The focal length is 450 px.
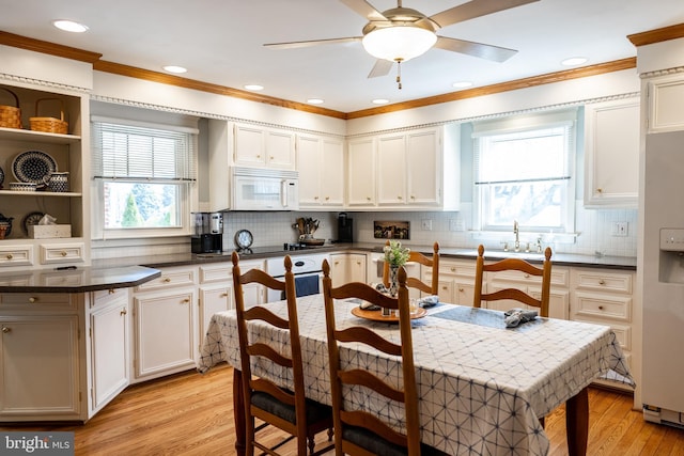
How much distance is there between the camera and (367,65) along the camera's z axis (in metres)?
3.47

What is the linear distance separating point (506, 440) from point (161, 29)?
111 inches

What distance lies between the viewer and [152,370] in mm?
3438

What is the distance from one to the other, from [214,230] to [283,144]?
1.13m

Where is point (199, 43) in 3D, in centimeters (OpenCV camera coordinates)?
(-94, -122, 299)

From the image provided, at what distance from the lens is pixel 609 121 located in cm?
339

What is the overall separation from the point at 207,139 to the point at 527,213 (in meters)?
3.13

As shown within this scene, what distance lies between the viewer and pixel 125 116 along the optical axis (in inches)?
150

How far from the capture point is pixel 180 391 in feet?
11.0

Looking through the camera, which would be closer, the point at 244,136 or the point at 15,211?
the point at 15,211

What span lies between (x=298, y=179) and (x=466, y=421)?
3.59m

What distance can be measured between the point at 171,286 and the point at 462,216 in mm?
2908

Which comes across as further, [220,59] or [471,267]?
[471,267]

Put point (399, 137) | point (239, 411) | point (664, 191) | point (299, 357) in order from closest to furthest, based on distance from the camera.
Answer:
1. point (299, 357)
2. point (239, 411)
3. point (664, 191)
4. point (399, 137)

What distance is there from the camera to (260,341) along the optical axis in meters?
2.11

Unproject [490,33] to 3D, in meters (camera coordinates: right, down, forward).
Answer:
(0.93, -1.22, 2.84)

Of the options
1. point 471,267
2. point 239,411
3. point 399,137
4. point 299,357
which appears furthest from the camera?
point 399,137

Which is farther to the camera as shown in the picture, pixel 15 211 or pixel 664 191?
pixel 15 211

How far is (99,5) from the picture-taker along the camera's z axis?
8.00 feet

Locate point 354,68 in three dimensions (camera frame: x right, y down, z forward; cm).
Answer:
(10, -125, 355)

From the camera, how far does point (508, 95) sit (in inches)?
157

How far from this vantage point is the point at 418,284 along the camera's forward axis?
107 inches

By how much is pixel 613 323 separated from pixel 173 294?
3.27m
